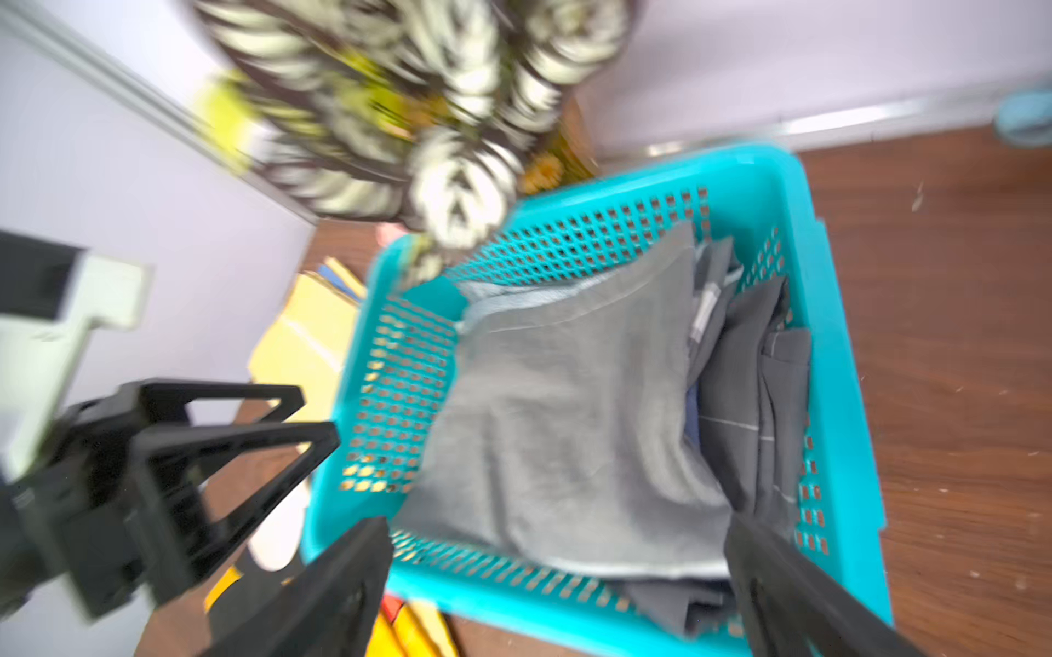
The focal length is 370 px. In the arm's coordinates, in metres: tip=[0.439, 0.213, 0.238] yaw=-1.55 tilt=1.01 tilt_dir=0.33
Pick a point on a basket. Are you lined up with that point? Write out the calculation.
Basket: pixel (578, 231)
Going straight down, the gripper lands at: (635, 538)
Error right in the image ≈ -0.021 m
Error up in the image ≈ 0.201 m
Image right, in the arm's axes = (cos(yaw), sin(yaw)) = (cos(-1.55), sin(-1.55)) = (0.021, -1.000)
Image up, in the arm's axes = (-sin(yaw), cos(yaw)) = (1.000, 0.021)
Move = error right × image right + error up × image up = -0.021 × (0.021, -1.000) + 0.201 × (1.000, 0.021) = (0.201, 0.025) m
New position = tip + move = (0.439, 0.213) + (0.201, 0.025) = (0.640, 0.238) m
Distance to move = √(0.201² + 0.025²) = 0.203 m
Lined up (within 0.02 m)? 0.203 ≥ 0.02, so no
